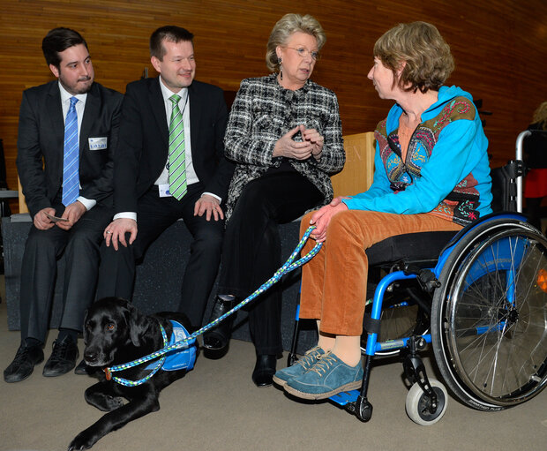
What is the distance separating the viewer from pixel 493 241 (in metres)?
1.43

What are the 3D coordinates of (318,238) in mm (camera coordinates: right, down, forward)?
(137, 41, 1567)

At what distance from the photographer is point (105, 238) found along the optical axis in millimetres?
2027

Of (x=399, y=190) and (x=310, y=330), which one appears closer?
(x=399, y=190)

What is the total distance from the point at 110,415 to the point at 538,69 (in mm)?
9454

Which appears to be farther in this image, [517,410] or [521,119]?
[521,119]

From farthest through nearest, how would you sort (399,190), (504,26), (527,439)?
(504,26) > (399,190) > (527,439)

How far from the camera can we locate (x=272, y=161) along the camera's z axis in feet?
6.46

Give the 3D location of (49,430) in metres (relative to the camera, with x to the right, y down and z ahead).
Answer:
(-0.66, 0.61, 1.51)

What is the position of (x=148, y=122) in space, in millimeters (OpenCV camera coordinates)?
(-537, -444, 2195)

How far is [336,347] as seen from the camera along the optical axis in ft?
4.84

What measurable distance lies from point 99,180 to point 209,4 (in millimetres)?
3504

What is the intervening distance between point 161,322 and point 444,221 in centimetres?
98

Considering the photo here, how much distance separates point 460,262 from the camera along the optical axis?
1395 mm

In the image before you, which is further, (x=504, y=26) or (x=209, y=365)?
(x=504, y=26)

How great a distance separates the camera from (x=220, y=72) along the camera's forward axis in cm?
532

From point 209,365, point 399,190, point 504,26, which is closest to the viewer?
point 399,190

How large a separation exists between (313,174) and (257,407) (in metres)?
0.90

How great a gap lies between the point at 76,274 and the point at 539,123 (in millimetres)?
4022

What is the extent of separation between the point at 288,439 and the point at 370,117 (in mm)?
5614

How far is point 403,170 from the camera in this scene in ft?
5.35

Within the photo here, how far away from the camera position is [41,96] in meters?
2.31

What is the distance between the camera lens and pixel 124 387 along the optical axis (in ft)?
5.23
